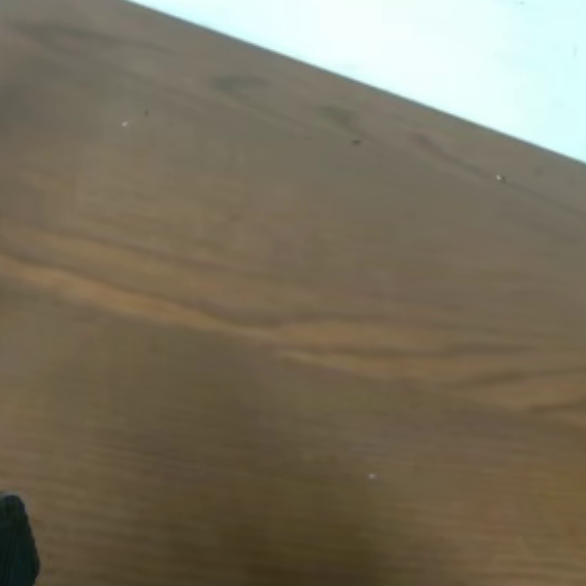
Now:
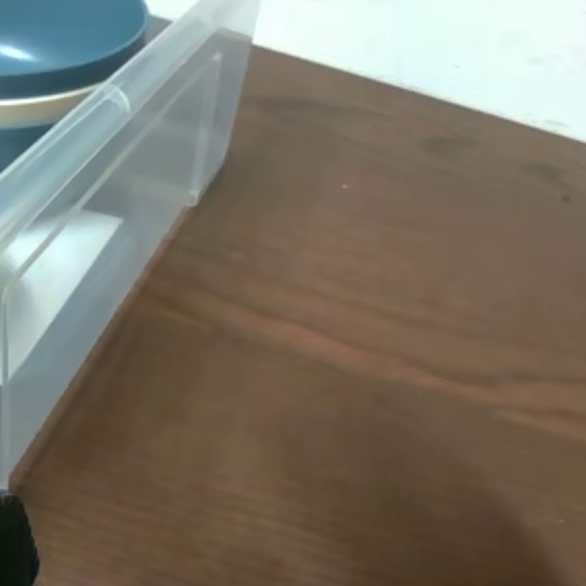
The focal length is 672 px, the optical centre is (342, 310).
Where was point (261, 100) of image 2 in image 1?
[28, 25]
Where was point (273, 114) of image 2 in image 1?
[42, 42]
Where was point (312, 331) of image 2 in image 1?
[83, 277]
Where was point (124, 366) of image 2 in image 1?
out of view
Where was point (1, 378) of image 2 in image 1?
out of view
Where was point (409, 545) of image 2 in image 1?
[185, 490]
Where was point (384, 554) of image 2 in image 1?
[158, 501]
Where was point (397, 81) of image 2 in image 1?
[186, 15]
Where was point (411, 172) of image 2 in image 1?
[198, 111]
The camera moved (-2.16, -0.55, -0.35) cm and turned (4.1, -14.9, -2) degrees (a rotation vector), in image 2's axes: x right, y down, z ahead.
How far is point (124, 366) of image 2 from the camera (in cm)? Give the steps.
Same point in image 1: out of view, so can't triangulate
Depth by eye ≈ 29.2 cm
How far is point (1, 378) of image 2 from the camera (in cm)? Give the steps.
Same point in image 1: out of view, so can't triangulate
Depth by eye ≈ 21.0 cm
